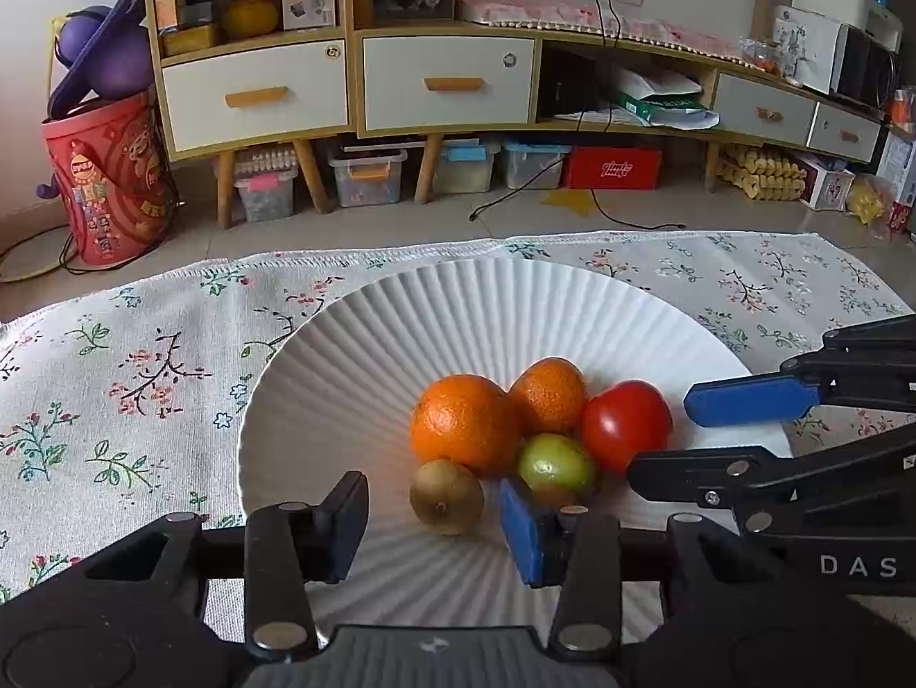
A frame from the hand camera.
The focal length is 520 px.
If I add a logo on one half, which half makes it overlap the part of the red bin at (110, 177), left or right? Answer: Left.
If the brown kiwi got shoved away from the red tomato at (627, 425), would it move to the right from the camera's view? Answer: No.
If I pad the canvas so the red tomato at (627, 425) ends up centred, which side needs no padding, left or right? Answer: Left.
